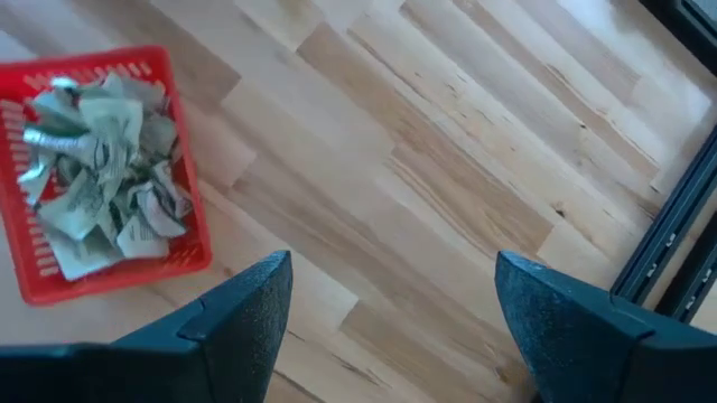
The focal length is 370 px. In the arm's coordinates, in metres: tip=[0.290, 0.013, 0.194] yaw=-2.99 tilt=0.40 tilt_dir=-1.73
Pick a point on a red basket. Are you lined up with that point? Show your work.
Red basket: at (140, 63)
Going straight down, the gripper lands at: (344, 229)
Gap right in the image ≈ -0.145 m
Gap up in the image ≈ 0.116 m
Image right, in the arm's axes = (cos(yaw), sin(yaw)) = (cos(-2.99), sin(-2.99)) = (-0.989, -0.151)
Image up, in the arm's axes = (-sin(yaw), cos(yaw)) = (0.151, -0.989)
Move = gap right · image right + gap up · image up = -0.145 · (-0.989, -0.151) + 0.116 · (0.151, -0.989) = (0.161, -0.093) m
Target = tip + move = (0.290, 0.013) + (0.161, -0.093) = (0.451, -0.080) m
Length of the move = √(0.161² + (-0.093)²) = 0.186 m
Lined up (within 0.02 m)? 0.186 ≥ 0.02, so no
